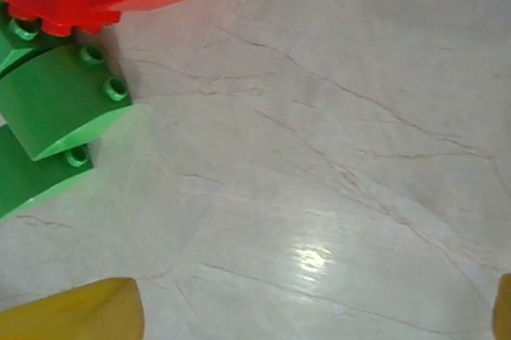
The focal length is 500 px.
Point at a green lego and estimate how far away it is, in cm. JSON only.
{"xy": [59, 100], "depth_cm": 18.3}
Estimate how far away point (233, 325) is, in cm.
20.9
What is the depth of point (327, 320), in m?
0.194
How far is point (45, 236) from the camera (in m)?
0.232
